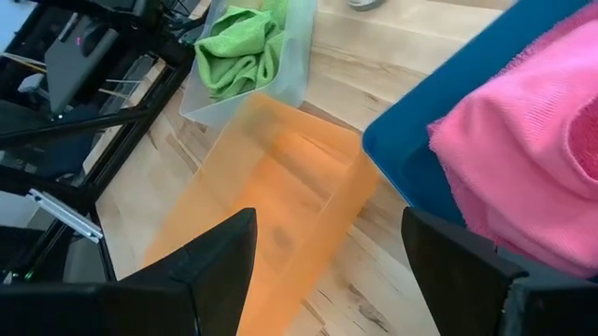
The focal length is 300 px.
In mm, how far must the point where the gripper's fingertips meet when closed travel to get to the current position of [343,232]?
203

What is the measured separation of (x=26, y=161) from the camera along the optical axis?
203.1cm

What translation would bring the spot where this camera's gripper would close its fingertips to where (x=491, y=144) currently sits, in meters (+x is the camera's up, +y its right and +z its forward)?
(0.036, 0.119, 0.101)

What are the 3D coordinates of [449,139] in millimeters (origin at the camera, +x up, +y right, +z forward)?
(23, 110, 230)

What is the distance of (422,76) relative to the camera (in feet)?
1.097

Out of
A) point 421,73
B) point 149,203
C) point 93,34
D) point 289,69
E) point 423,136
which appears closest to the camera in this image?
point 423,136

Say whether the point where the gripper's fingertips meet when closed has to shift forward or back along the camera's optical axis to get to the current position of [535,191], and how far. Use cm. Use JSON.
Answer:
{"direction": "forward", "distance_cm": 8.3}

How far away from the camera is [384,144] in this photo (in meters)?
0.281

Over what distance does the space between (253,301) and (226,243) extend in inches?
11.62

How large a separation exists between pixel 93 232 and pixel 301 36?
529mm

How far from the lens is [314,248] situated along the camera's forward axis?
273 millimetres

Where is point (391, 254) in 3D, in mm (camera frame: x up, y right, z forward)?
(-78, 79, 278)

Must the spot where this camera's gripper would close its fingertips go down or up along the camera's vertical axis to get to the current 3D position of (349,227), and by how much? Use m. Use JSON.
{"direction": "down", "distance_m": 0.040}

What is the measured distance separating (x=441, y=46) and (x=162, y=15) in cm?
50.1

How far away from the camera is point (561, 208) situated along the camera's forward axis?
183 mm

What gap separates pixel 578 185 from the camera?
6.85 inches

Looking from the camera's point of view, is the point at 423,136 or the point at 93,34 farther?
the point at 93,34

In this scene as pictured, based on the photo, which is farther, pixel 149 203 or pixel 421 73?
pixel 149 203

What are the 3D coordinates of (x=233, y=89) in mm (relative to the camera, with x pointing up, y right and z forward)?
(112, -100, 420)

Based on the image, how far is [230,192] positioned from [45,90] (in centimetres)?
218.3

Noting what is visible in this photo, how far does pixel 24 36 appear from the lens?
8.118ft

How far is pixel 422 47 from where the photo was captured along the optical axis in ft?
1.141

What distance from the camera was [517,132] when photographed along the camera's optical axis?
0.193m

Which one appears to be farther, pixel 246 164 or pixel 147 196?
pixel 147 196

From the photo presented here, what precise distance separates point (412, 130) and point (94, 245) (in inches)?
24.02

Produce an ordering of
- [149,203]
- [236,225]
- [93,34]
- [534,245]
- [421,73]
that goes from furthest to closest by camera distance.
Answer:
1. [93,34]
2. [149,203]
3. [421,73]
4. [534,245]
5. [236,225]

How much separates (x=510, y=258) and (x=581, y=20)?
0.284m
